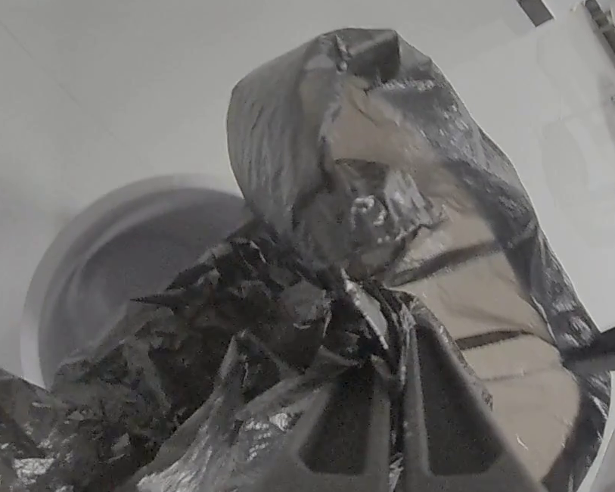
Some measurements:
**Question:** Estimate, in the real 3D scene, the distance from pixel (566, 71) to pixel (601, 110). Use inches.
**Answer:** Around 16.7 in

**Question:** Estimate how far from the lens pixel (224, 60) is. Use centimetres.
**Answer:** Around 55.8 cm

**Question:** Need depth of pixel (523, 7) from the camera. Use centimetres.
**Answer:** Around 118.9 cm

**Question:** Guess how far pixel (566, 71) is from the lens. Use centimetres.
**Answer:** Around 134.6 cm

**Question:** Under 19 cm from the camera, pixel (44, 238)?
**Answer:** No

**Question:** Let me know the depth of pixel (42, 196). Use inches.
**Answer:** Around 17.0 in

